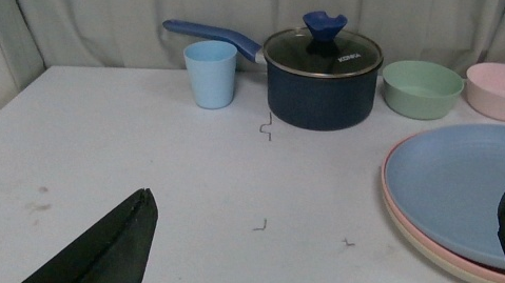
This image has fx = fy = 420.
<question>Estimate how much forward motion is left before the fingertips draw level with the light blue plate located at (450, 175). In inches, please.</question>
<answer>12.1 inches</answer>
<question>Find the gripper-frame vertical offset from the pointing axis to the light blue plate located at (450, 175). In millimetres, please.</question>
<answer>down 249 millimetres</answer>
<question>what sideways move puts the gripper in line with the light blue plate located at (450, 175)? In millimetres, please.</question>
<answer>right 192 millimetres</answer>
